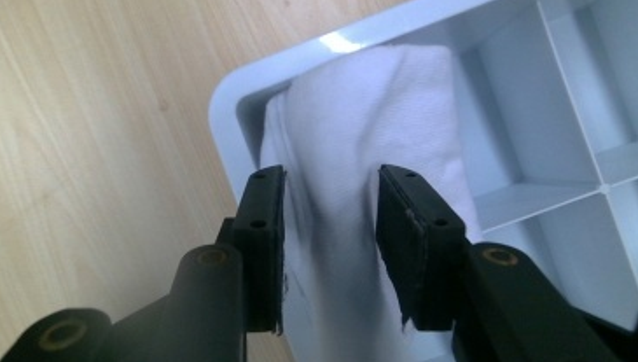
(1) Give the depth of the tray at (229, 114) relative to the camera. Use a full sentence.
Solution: In camera coordinates, the tray at (229, 114) has a depth of 0.119m.
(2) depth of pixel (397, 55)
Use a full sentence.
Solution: The depth of pixel (397, 55) is 0.117m.
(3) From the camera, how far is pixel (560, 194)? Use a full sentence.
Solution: The distance from the camera to pixel (560, 194) comes out to 0.157m.
